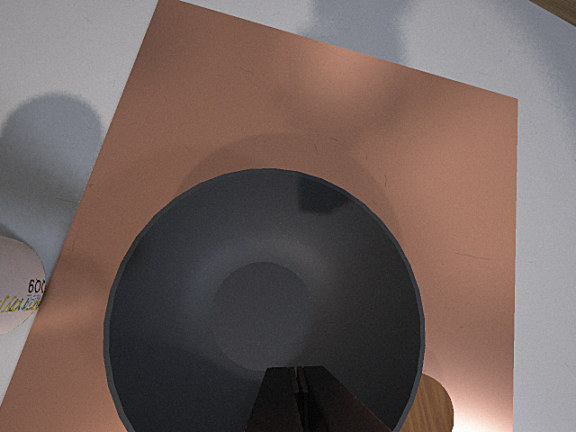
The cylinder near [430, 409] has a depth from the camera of twenty-three centimetres.
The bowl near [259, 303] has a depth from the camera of twenty-four centimetres.
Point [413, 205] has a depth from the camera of twenty-nine centimetres.
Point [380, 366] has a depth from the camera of twenty-one centimetres.
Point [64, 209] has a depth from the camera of twenty-four centimetres.
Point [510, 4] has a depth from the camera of thirty-seven centimetres.
